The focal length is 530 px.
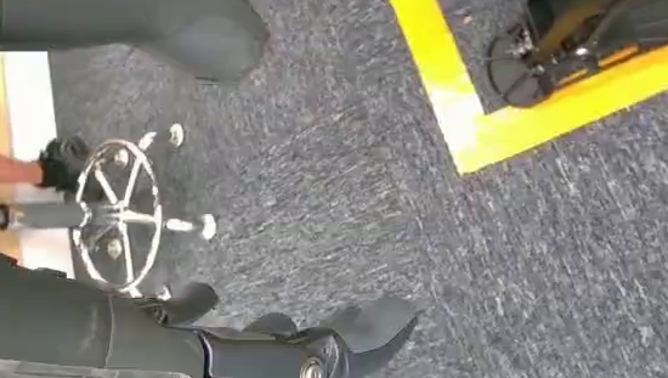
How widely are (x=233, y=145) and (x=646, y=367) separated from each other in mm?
739

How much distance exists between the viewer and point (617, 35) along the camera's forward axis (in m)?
0.63

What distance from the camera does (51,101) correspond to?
1.46 m

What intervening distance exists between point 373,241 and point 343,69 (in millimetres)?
291

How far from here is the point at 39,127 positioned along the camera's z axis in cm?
143.8

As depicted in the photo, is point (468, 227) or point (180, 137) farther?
point (180, 137)

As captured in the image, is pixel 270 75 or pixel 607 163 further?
pixel 270 75

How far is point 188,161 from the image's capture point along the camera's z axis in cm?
110.9

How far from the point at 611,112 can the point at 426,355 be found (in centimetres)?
41.0

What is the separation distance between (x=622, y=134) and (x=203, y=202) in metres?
0.75

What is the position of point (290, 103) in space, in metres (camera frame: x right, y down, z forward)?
(-0.081, -0.155, 0.957)

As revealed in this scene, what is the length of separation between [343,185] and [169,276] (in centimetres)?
50.1

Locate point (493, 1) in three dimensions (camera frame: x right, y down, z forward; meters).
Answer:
(0.218, -0.259, 0.753)

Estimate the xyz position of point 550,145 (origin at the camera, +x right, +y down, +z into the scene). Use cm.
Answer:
(27.4, -5.6, 70.7)

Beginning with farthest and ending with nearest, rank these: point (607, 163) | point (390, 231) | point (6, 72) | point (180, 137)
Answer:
point (6, 72), point (180, 137), point (390, 231), point (607, 163)

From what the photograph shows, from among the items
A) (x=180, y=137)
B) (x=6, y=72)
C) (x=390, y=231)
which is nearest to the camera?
(x=390, y=231)

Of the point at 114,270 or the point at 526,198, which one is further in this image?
the point at 114,270

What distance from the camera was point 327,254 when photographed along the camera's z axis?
0.90 meters

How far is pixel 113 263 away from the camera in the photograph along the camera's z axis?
1.22 metres

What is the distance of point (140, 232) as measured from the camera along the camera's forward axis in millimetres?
1146

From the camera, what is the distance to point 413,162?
818 mm

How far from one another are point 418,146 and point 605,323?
33.2cm

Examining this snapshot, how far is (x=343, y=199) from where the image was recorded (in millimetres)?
888
